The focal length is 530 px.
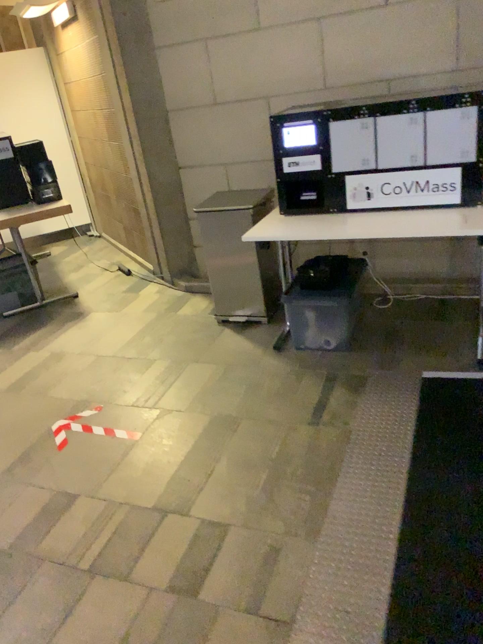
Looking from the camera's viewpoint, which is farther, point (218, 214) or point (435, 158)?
point (218, 214)

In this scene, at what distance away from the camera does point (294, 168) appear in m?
2.75

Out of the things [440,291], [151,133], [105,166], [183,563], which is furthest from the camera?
[105,166]

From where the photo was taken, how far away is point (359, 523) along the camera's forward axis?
182 cm

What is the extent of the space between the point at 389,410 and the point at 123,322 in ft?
6.69

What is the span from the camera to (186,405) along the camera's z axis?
267 centimetres

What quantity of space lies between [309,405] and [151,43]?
8.84ft

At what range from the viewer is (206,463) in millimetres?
2250

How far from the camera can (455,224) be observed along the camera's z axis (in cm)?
246

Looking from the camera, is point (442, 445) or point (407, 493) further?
point (442, 445)

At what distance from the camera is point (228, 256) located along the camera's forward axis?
10.8ft

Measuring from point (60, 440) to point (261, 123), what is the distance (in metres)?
2.39

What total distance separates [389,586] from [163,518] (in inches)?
33.1

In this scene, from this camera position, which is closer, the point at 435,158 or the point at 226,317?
the point at 435,158

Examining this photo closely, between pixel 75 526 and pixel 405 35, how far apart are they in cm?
306

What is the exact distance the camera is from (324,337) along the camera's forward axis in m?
2.90

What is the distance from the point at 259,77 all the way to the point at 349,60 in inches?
23.2

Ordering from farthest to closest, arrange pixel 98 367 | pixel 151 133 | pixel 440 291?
pixel 151 133, pixel 440 291, pixel 98 367

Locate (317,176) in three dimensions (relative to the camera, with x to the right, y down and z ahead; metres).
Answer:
(0.40, -0.72, 2.75)

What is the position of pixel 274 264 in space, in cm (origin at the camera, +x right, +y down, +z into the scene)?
(23, -35, 368)

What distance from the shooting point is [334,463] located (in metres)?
2.13

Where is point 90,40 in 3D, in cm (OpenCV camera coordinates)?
(-114, -209, 404)

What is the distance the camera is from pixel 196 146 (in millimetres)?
3842
